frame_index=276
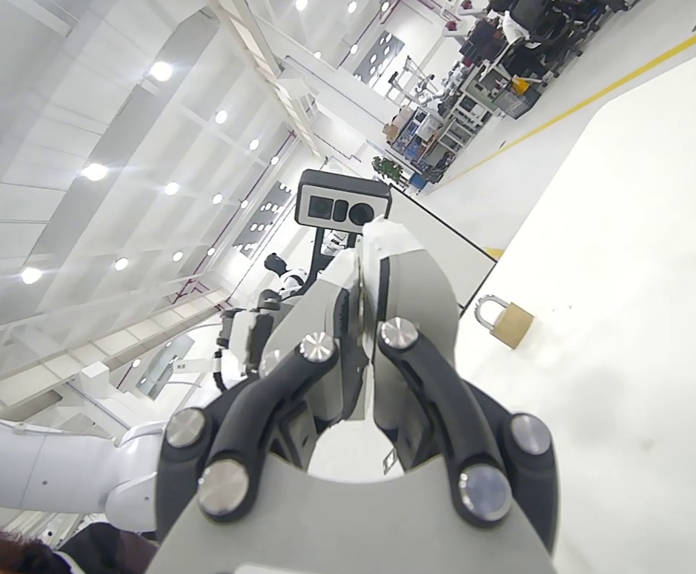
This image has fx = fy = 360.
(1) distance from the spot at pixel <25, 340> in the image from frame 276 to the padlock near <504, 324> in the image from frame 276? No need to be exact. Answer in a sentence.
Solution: In the real scene, the spot at pixel <25, 340> in the image from frame 276 and the padlock near <504, 324> in the image from frame 276 are separated by 5391 mm, point to point.
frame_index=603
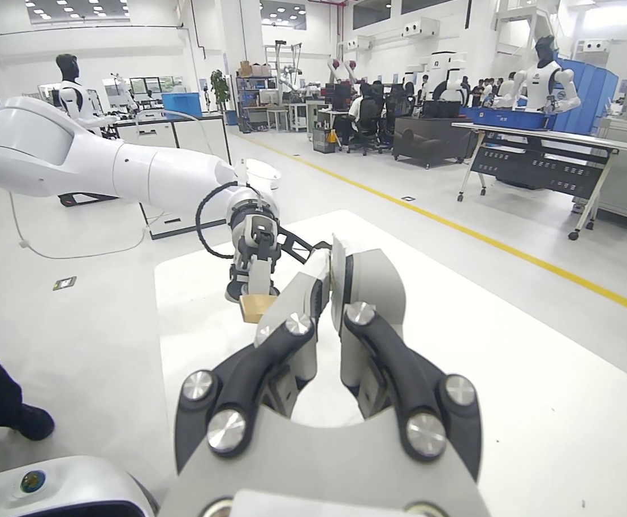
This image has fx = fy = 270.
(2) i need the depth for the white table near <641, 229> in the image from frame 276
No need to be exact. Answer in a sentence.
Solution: The distance from the camera to the white table near <641, 229> in the image from frame 276 is 322 mm.
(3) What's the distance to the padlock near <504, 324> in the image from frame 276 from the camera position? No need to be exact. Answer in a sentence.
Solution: The camera is separated from the padlock near <504, 324> in the image from frame 276 by 407 mm.
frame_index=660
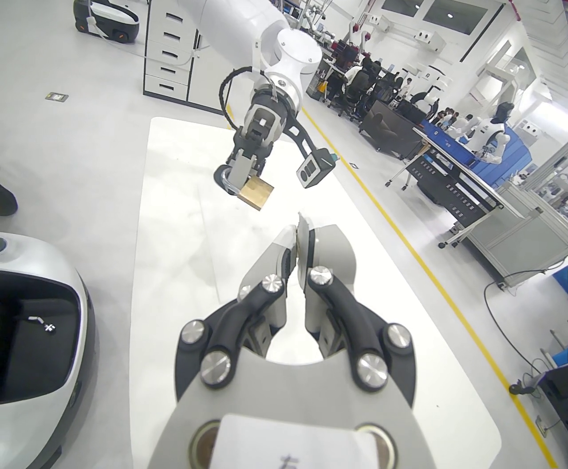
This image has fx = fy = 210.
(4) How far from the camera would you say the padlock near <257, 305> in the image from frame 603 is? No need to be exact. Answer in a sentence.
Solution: The camera is separated from the padlock near <257, 305> in the image from frame 603 by 259 mm.
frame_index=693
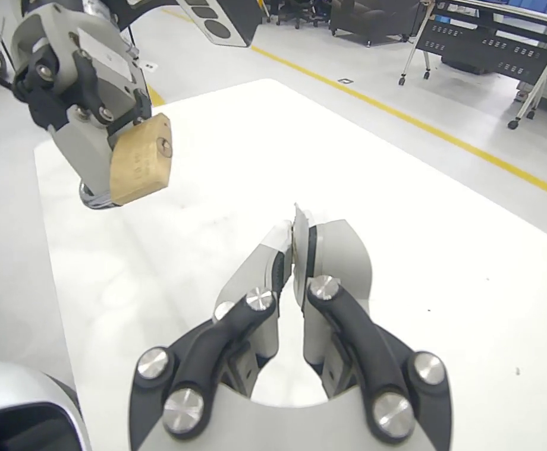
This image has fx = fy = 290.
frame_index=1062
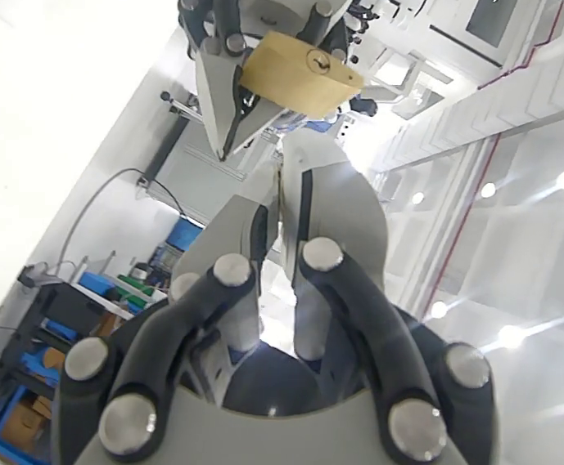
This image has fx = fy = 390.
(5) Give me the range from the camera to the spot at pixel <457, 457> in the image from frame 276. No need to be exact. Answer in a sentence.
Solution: The spot at pixel <457, 457> in the image from frame 276 sits 68 mm from the camera.
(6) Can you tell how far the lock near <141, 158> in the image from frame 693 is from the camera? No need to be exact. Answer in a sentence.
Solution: Relative to the camera, the lock near <141, 158> in the image from frame 693 sits at a depth of 144 mm.
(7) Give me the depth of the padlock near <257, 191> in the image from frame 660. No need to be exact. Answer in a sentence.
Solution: The scene depth at the padlock near <257, 191> in the image from frame 660 is 259 mm.
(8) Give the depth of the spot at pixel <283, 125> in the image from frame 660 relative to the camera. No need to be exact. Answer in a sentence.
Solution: The spot at pixel <283, 125> in the image from frame 660 lies at roughly 305 mm from the camera.
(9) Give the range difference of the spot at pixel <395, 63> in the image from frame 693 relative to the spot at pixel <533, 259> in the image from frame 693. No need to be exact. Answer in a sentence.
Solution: The additional distance from the camera to the spot at pixel <395, 63> in the image from frame 693, beyond the spot at pixel <533, 259> in the image from frame 693, is 2788 mm.
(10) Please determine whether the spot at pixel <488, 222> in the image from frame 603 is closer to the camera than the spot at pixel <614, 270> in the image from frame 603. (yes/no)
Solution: no
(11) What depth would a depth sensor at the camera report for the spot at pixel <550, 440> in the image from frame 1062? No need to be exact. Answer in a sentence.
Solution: Along the camera's viewing axis, the spot at pixel <550, 440> in the image from frame 1062 is 2898 mm out.
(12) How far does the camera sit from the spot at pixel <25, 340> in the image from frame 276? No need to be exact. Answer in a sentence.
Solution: The spot at pixel <25, 340> in the image from frame 276 lies at roughly 3987 mm from the camera.
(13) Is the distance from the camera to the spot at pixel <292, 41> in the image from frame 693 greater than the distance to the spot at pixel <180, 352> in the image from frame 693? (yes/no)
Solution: yes
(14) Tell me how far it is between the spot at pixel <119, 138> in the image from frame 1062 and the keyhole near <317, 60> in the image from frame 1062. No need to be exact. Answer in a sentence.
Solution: The distance separating the spot at pixel <119, 138> in the image from frame 1062 and the keyhole near <317, 60> in the image from frame 1062 is roughly 2496 mm.
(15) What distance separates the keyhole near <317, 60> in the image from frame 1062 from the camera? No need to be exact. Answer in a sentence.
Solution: The keyhole near <317, 60> in the image from frame 1062 is at a depth of 152 mm.
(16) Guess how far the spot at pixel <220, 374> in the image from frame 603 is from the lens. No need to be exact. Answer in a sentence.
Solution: The spot at pixel <220, 374> in the image from frame 603 lies at roughly 79 mm from the camera.
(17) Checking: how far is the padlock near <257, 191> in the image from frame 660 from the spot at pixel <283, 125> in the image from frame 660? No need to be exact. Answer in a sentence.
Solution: Measured in 3D, the distance from the padlock near <257, 191> in the image from frame 660 to the spot at pixel <283, 125> in the image from frame 660 is 116 mm.
